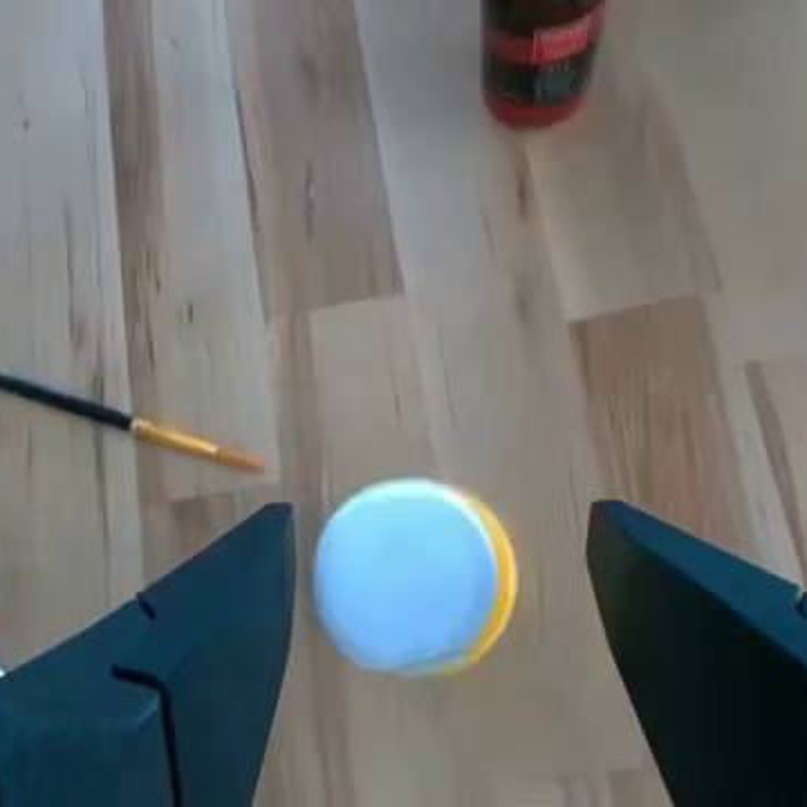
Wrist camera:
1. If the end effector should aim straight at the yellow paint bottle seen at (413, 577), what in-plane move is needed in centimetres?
left by 0.6; down by 0.9
